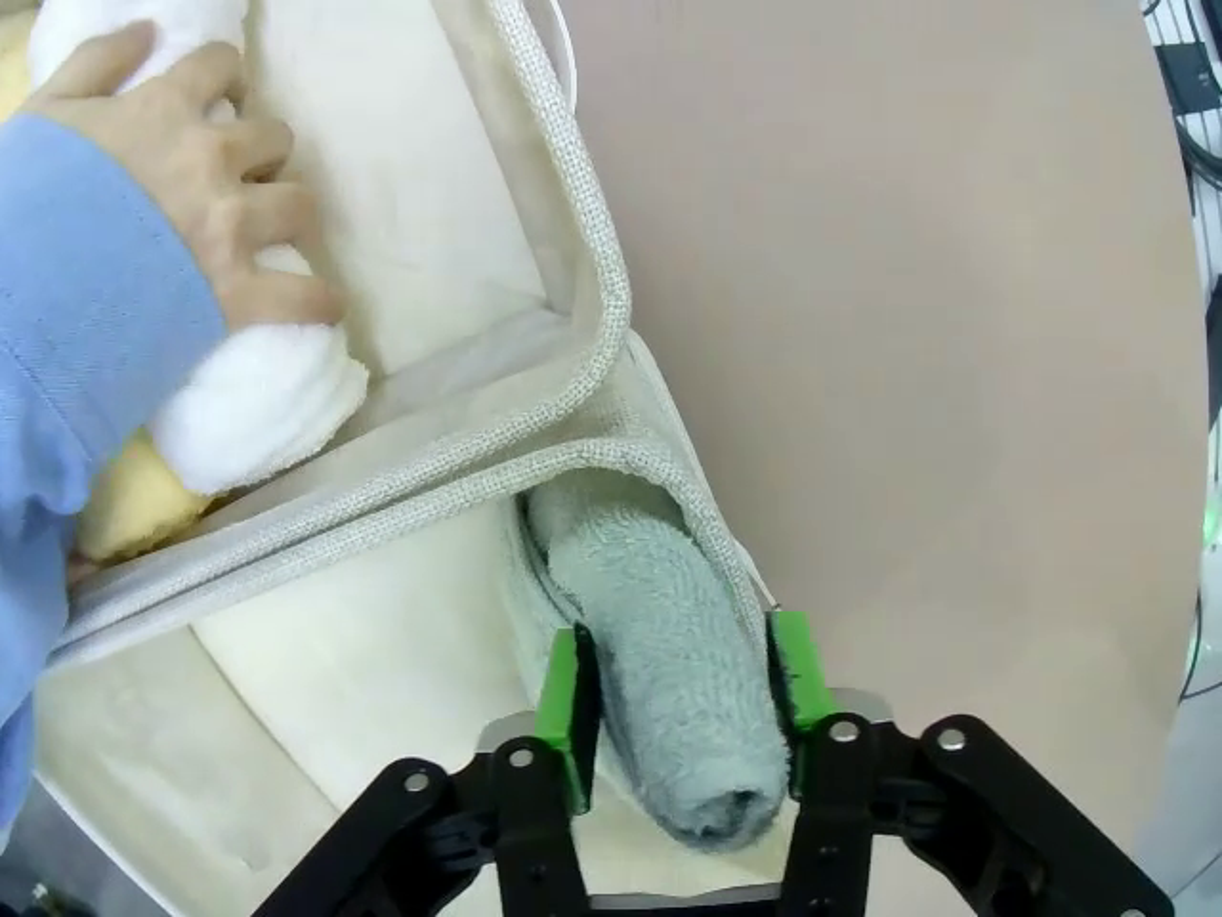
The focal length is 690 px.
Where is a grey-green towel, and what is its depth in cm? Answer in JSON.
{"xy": [694, 730], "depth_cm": 10.7}
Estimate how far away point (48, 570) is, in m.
0.149
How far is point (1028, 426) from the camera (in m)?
0.305
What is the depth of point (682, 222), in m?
0.265
